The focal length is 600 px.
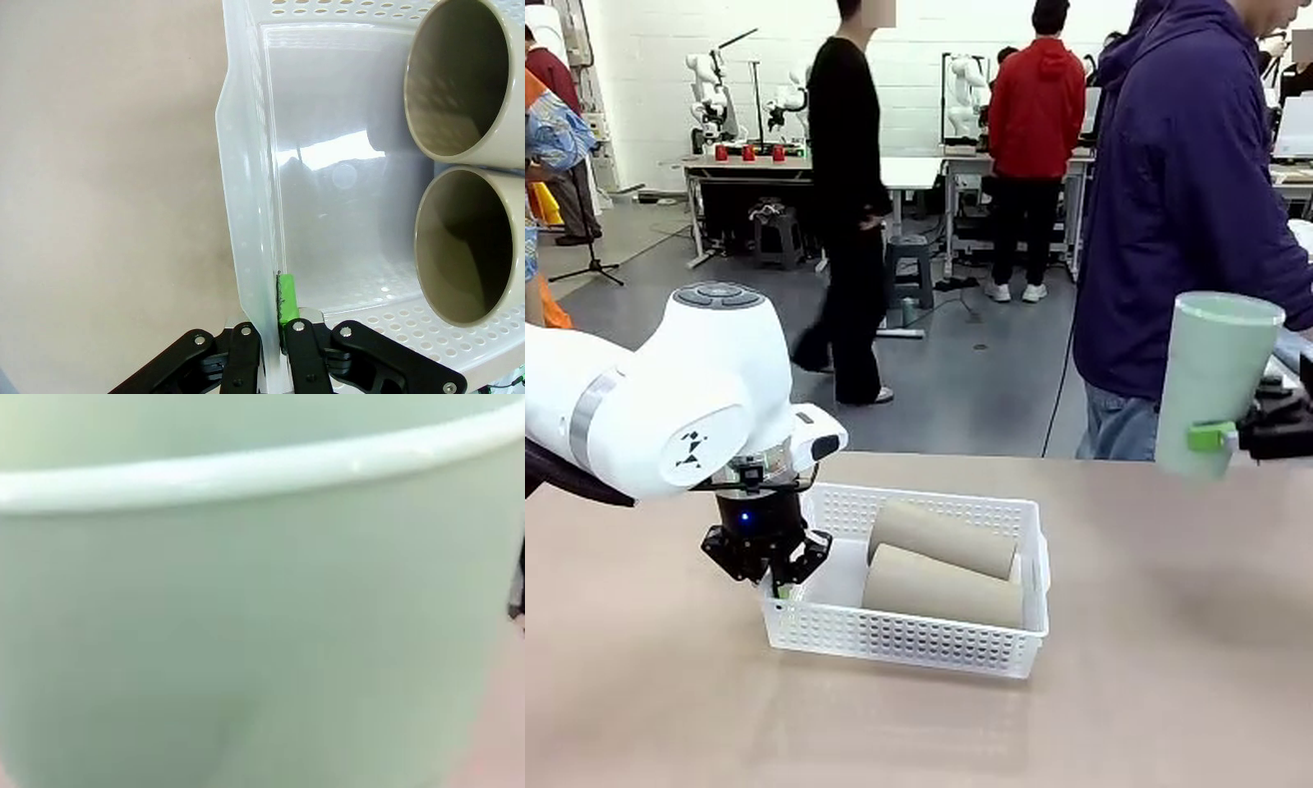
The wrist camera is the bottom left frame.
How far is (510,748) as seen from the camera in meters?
0.467

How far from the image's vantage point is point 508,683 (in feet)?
1.768

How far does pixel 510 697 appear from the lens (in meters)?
0.522

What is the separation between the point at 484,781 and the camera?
1.452 ft

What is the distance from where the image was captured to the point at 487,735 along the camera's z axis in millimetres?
487

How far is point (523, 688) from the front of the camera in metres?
0.528

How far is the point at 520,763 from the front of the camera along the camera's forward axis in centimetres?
45.2
